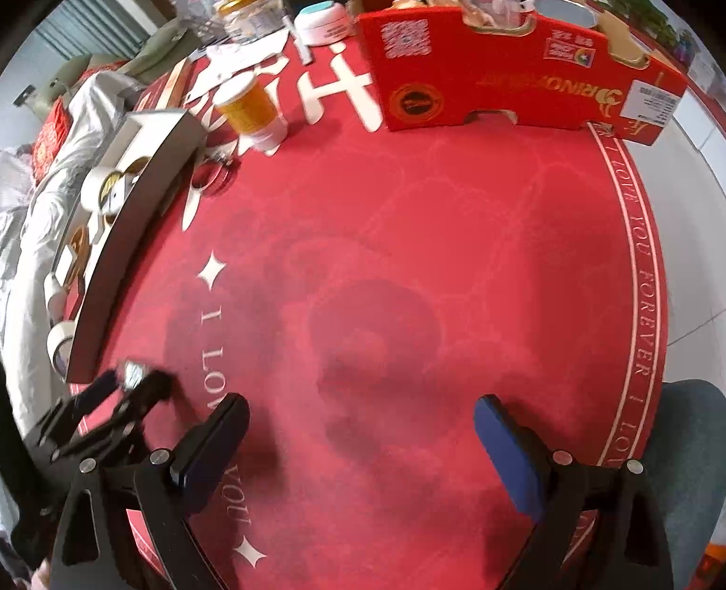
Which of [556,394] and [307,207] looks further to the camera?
[307,207]

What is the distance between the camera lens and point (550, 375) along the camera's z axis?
0.386 ft

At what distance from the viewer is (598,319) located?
11.8cm

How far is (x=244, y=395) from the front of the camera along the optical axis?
15.0 cm

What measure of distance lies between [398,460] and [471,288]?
3.64 inches

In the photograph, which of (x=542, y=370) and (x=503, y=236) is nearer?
(x=542, y=370)

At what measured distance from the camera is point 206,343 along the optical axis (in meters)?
0.17

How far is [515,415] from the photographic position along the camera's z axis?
117 mm

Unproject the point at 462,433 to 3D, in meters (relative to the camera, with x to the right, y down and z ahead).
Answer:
(0.047, 0.065, 0.120)

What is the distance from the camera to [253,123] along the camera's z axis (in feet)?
0.56

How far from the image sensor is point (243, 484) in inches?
5.30

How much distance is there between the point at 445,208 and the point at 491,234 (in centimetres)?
3.0

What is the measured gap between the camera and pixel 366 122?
18.6 centimetres

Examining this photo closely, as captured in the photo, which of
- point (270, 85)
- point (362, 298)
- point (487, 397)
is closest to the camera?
point (487, 397)

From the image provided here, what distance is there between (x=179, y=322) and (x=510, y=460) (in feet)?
0.68

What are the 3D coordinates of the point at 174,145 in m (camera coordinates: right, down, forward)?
(-0.163, -0.134, 0.190)

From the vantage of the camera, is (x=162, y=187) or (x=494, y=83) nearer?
(x=494, y=83)

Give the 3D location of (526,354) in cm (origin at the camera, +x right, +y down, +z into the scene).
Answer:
(8.0, 2.8, 12.3)

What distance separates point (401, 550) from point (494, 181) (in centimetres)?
21.4

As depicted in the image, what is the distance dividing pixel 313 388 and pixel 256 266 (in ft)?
0.27

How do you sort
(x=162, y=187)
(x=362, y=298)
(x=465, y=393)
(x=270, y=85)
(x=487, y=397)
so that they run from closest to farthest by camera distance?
(x=487, y=397) → (x=465, y=393) → (x=362, y=298) → (x=162, y=187) → (x=270, y=85)

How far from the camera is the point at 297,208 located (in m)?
0.18

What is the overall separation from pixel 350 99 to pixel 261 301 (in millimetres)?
176
